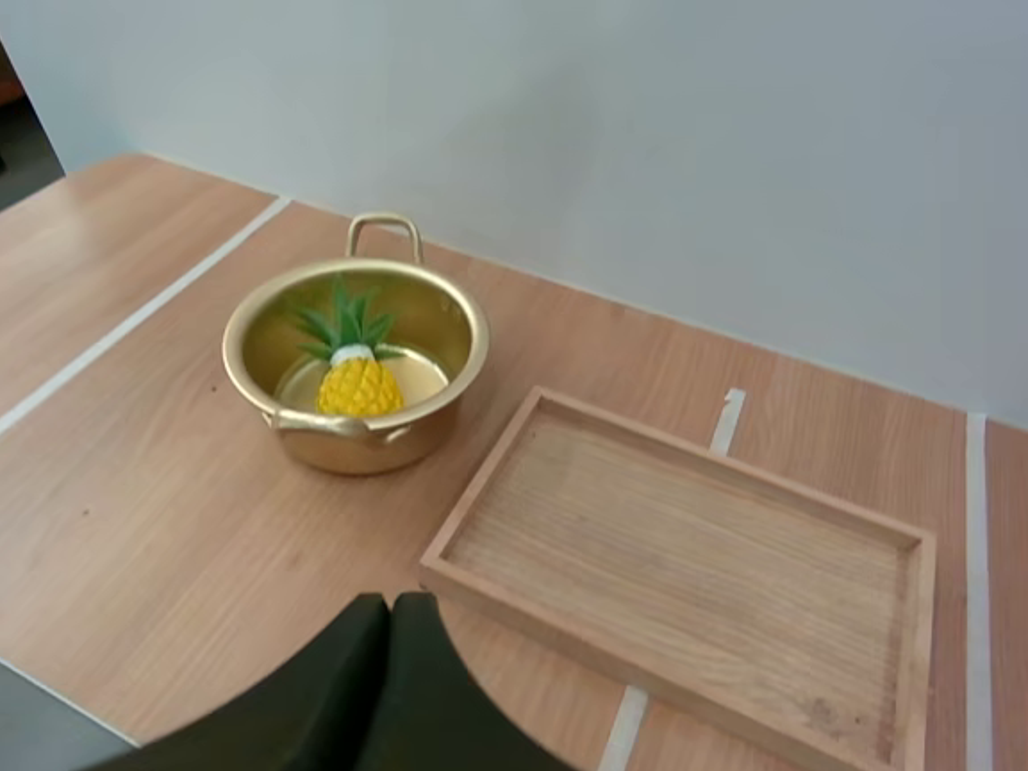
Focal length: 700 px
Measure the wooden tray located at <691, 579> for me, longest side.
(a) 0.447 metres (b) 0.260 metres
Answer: b
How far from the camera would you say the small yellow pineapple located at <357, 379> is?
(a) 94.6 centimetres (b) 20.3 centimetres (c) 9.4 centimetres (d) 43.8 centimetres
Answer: d
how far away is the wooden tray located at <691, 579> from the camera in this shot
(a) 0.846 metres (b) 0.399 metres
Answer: b
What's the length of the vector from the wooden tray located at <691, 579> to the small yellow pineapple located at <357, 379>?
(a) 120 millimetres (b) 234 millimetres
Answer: b
